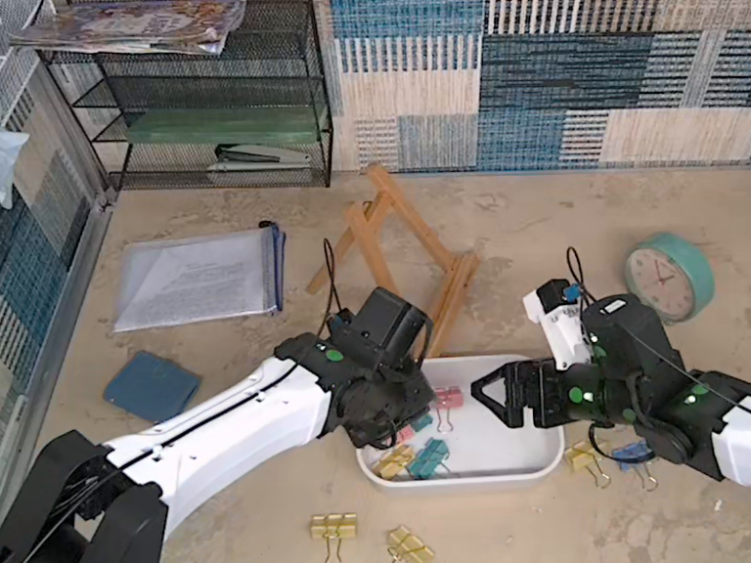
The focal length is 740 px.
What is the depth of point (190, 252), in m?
1.135
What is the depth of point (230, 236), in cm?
116.1
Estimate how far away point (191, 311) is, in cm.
105.4
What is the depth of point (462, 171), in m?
1.261
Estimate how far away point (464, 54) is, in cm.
109.4
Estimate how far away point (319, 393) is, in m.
0.594
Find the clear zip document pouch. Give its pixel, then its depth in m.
(239, 273), 1.089 m
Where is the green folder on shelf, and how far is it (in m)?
(265, 126), 1.024 m
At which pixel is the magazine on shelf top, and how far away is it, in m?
(121, 25), 0.891 m
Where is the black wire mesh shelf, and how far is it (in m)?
(255, 110), 1.150 m
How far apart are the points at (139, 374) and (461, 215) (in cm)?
53.0
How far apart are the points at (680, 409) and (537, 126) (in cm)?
65.9
